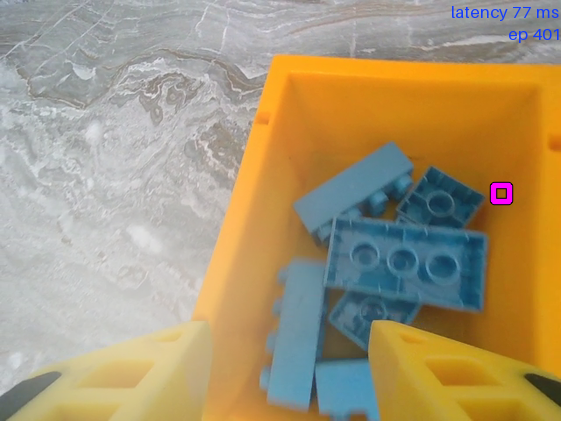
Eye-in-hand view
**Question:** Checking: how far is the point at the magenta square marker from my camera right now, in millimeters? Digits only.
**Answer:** 150

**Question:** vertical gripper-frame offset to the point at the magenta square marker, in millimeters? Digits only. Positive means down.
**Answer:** -14

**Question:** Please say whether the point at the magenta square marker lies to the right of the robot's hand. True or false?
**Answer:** True.

